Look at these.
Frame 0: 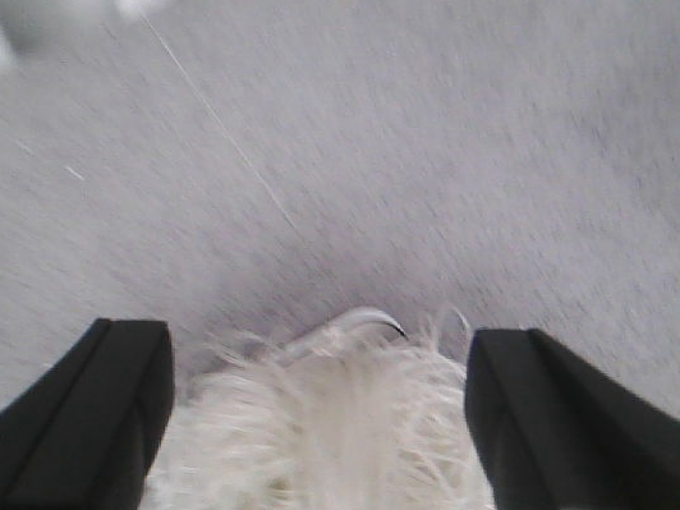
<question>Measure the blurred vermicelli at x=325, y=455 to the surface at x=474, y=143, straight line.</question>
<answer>Approx. 23.8 cm</answer>
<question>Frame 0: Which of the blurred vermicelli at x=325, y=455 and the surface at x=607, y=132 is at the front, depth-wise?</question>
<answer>The blurred vermicelli at x=325, y=455</answer>
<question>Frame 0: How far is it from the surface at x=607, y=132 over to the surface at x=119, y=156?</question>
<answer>Approx. 33.3 cm</answer>
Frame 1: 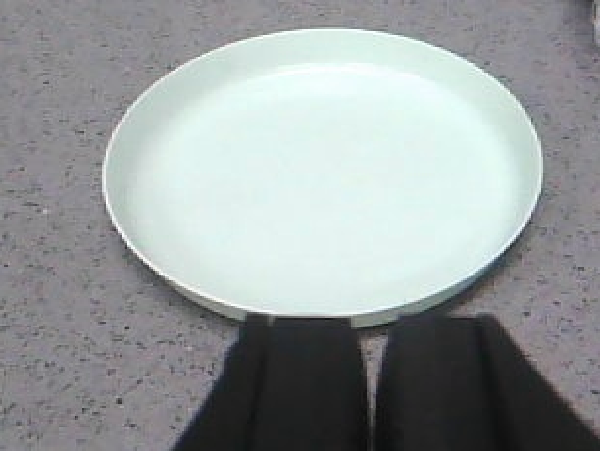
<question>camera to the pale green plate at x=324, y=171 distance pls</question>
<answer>Approx. 42.0 cm</answer>
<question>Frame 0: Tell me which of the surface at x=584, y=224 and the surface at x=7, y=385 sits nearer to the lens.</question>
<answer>The surface at x=7, y=385</answer>
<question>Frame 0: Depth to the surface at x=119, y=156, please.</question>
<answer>Approx. 38.7 cm</answer>
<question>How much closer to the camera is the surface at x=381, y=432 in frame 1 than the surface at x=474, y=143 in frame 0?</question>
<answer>32.7 cm</answer>
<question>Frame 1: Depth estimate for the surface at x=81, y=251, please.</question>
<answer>Approx. 39.8 cm</answer>
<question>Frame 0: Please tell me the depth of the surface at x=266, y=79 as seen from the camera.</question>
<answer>Approx. 42.8 cm</answer>
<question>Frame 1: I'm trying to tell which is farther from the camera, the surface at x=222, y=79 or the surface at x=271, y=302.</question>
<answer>The surface at x=222, y=79</answer>
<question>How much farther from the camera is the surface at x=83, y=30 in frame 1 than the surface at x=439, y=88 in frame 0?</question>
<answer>7.4 cm</answer>
